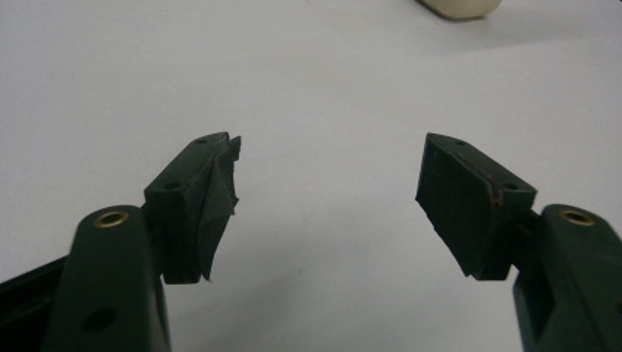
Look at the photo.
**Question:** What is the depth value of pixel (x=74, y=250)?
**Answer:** 0.062 m

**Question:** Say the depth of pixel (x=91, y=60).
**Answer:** 0.194 m

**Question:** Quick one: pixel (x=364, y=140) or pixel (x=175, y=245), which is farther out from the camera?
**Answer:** pixel (x=364, y=140)

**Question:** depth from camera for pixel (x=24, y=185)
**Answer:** 0.136 m

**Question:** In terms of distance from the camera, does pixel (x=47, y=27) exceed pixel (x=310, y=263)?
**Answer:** yes

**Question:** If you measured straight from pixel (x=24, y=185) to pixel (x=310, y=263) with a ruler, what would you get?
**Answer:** 0.128 m

